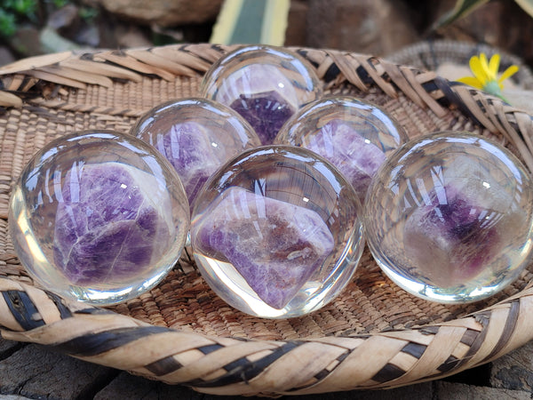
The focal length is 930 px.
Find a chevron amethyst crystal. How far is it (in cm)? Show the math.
Position in the image: (98, 216)
Edge pixels: (11, 212), (188, 221)
Span in the image = √((188 - 11)² + (221 - 212)²) = 177 px
Real span ≈ 5.9 cm
Depth = focal length × real span / span in the image = 930 × 5.9 / 177 = 31.0 cm
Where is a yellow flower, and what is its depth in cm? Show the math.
Position in the image: (488, 74)
Edge pixels: (457, 79), (514, 73)
Span in the image = √((514 - 457)² + (79 - 73)²) = 57 px
Real span ≈ 3.1 cm
Depth = focal length × real span / span in the image = 930 × 3.1 / 57 = 50.6 cm
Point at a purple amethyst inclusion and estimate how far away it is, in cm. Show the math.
Position in the image: (265, 242)
Edge pixels: (202, 213), (320, 267)
Span in the image = √((320 - 202)² + (267 - 213)²) = 130 px
Real span ≈ 4.2 cm
Depth = focal length × real span / span in the image = 930 × 4.2 / 130 = 30.0 cm
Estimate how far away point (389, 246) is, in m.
0.319
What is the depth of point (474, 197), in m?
0.309
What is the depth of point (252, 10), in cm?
68.8
